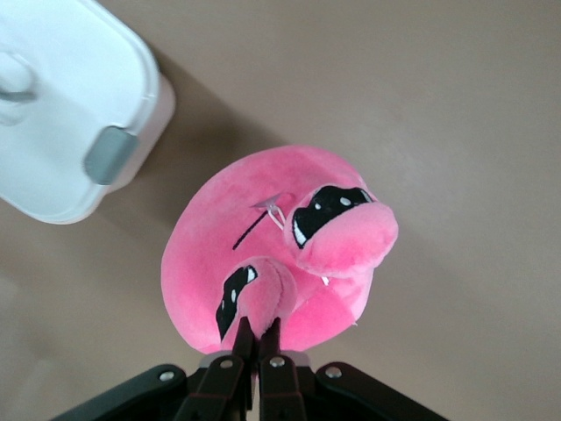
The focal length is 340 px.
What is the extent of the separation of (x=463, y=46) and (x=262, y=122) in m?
0.293

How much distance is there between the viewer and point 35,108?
37.4 cm

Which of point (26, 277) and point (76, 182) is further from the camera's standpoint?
point (26, 277)

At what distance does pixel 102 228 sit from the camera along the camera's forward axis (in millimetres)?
555

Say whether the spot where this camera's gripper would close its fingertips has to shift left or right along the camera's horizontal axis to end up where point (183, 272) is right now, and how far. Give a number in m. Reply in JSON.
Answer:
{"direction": "left", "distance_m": 0.053}

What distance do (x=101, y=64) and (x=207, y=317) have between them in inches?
12.12

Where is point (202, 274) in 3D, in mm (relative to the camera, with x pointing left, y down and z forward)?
(51, 40, 217)

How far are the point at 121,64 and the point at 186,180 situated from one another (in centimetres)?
20.2

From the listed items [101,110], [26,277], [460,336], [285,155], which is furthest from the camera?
[26,277]

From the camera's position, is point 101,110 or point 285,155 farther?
point 101,110

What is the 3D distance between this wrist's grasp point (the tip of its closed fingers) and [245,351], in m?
0.036

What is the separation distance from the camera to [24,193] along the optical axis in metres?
0.385

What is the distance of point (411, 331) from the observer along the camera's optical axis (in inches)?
21.57

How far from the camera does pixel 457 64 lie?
46.0 centimetres

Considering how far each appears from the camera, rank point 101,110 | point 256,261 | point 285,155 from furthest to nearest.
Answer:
point 101,110 > point 285,155 > point 256,261

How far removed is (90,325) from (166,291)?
1.559 feet

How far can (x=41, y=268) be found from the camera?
0.579 metres

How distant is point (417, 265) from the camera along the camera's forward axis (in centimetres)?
52.4

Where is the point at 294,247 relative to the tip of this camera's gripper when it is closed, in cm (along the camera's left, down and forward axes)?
(-1.7, -3.9, 3.1)

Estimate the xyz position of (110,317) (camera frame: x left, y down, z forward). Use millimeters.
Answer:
(300, 185, 588)

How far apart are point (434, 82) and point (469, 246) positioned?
0.811ft

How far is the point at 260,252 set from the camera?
0.692 feet

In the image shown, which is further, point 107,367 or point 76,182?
point 107,367

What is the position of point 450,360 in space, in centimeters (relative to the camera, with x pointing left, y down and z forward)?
(-27.6, 24.5, 55.3)

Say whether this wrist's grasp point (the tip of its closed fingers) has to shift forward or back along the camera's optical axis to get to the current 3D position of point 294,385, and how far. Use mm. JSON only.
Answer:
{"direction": "back", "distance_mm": 62}

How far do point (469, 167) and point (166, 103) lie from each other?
0.427m

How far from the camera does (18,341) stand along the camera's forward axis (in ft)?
2.015
